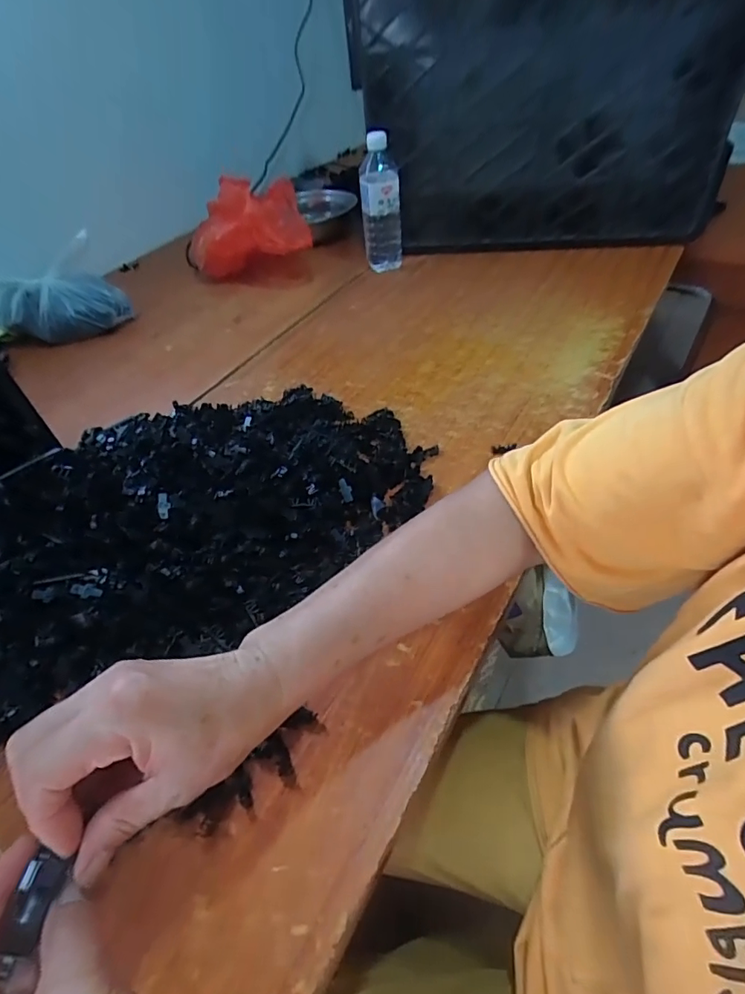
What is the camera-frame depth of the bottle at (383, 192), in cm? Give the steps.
Edges: (376, 129), (383, 272)
Actual size across the view ≈ 26.3 cm
Apparent size = sqrt((383 - 376)^2 + (272 - 129)^2) = 143 px
Focal length ≈ 500 px
Depth = focal length * actual size / apparent size = 500 * 26.3 / 143 = 92.0 cm
